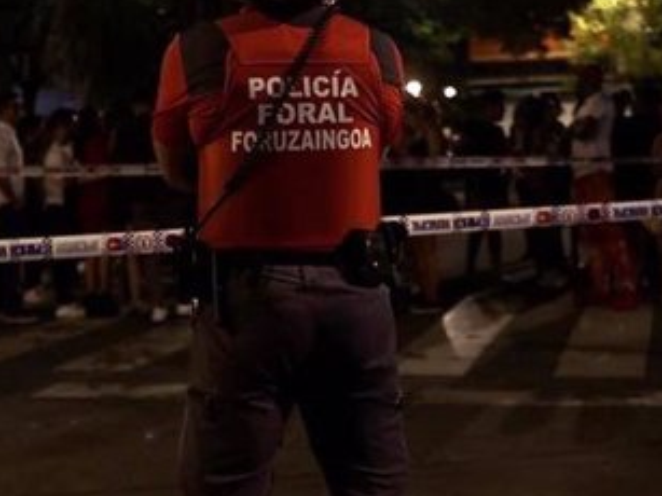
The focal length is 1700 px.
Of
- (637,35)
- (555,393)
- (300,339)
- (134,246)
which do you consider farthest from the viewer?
(637,35)

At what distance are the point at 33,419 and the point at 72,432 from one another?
0.51 metres

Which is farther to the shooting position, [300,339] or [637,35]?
[637,35]

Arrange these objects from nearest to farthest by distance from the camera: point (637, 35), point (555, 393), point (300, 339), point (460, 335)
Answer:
point (300, 339)
point (555, 393)
point (460, 335)
point (637, 35)

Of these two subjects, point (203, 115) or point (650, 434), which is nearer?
point (203, 115)

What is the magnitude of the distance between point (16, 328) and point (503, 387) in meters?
4.95

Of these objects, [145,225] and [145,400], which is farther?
[145,225]

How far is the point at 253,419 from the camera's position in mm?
3973

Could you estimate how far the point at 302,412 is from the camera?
4.15m

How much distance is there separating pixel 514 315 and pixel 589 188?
3.85 feet

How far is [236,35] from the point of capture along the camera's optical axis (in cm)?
399

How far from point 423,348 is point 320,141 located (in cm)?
788

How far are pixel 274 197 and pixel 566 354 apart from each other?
24.5 feet

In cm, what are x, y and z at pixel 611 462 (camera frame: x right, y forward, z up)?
(127, 774, -97)

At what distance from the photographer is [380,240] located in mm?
4108

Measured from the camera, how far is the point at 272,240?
3.98 metres

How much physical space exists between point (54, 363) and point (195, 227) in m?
7.50

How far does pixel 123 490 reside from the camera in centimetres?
732

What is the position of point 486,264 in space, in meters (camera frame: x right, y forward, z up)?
(1.72, 18.92, -0.18)

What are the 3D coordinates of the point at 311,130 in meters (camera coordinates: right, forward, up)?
(-0.05, 3.98, 0.28)

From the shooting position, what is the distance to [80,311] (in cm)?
1431

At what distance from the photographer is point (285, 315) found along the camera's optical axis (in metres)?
3.95

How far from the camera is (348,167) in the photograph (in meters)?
4.05
